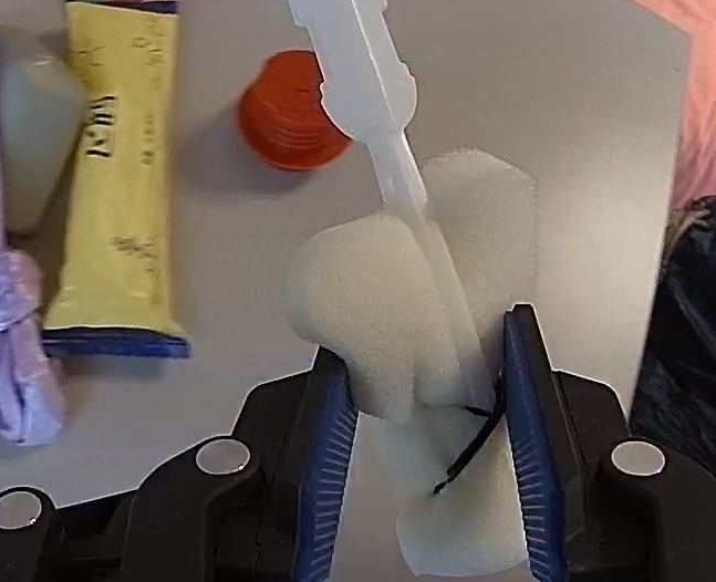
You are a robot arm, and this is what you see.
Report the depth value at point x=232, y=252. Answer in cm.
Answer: About 23.8 cm from the camera.
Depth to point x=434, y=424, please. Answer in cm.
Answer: Point x=434, y=424 sits about 11.0 cm away.
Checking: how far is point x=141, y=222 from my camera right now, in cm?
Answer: 20.9 cm or so.
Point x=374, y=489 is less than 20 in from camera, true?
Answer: yes
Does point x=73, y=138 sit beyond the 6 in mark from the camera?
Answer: yes
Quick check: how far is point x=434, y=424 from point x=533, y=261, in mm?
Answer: Approximately 33 mm.
